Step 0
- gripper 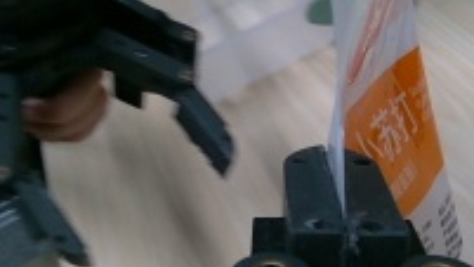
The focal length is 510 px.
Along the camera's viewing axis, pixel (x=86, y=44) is two hundred thirty-nine millimetres out.
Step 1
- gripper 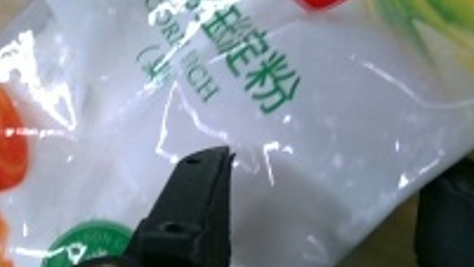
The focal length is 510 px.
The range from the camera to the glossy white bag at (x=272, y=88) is one hundred six millimetres.
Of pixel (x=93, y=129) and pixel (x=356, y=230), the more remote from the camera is pixel (x=93, y=129).
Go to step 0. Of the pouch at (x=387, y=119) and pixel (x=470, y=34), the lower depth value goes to the pouch at (x=387, y=119).
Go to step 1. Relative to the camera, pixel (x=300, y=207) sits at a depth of ninety-six millimetres.
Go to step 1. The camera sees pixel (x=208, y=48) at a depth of one hundred twenty-six millimetres.
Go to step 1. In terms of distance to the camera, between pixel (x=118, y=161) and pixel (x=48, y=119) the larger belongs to pixel (x=48, y=119).
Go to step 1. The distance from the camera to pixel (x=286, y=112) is one hundred two millimetres.
